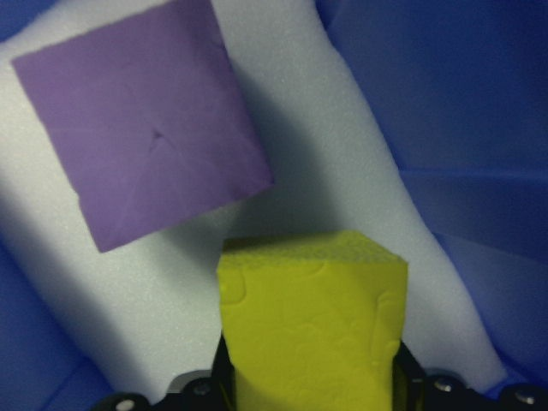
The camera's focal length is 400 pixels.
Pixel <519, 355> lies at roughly 17.5 cm from the camera.
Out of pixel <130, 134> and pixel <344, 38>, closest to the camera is pixel <130, 134>.
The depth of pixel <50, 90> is 11.1 cm.
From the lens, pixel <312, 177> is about 18.4 cm away.
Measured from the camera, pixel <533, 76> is 8.7 cm away.
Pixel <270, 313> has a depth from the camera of 12.0 cm.
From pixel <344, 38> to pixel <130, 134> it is 9.8 cm.
